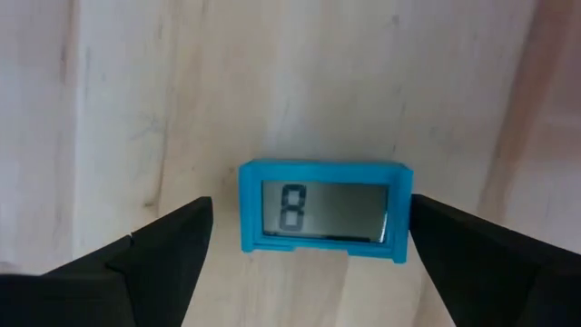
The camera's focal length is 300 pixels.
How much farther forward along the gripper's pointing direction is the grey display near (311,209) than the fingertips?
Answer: 0.007m
